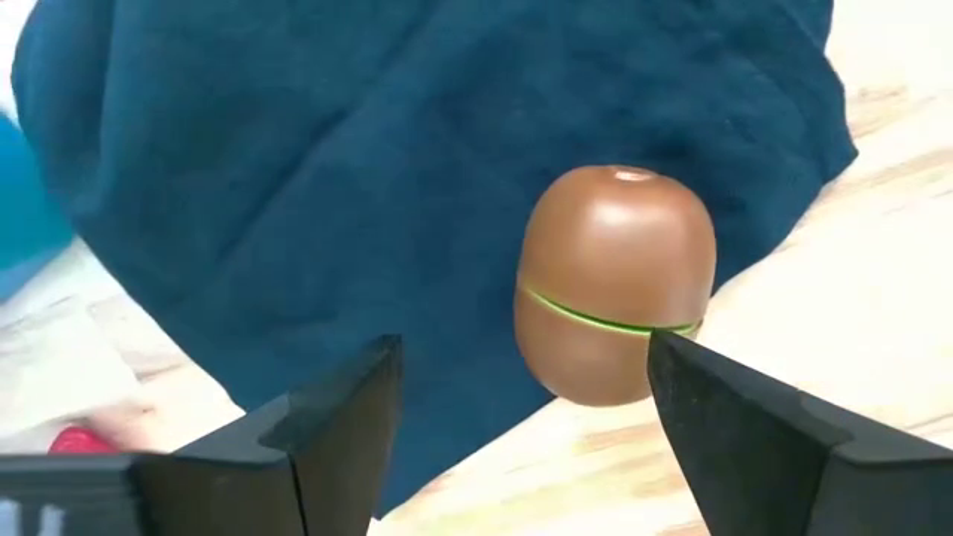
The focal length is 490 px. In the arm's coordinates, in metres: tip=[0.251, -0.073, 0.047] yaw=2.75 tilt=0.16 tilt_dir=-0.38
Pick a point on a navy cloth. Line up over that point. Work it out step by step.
Navy cloth: at (373, 177)
Where the gripper would land: (537, 318)
Offset right in the image ≈ -0.054 m
Offset up in the image ≈ 0.029 m
Image right, in the arm's axes = (cos(yaw), sin(yaw)) = (cos(2.75), sin(2.75)) = (-0.924, 0.382)
Image up, in the arm's axes = (-sin(yaw), cos(yaw)) = (-0.382, -0.924)
Move = offset right × image right + offset up × image up = -0.054 × (-0.924, 0.382) + 0.029 × (-0.382, -0.924) = (0.039, -0.047) m
New position = tip + move = (0.251, -0.073) + (0.039, -0.047) = (0.290, -0.120) m
Distance to move = √(0.039² + (-0.047)²) = 0.061 m
Lined up before moving (within 0.02 m)? 0.061 ≥ 0.02, so no
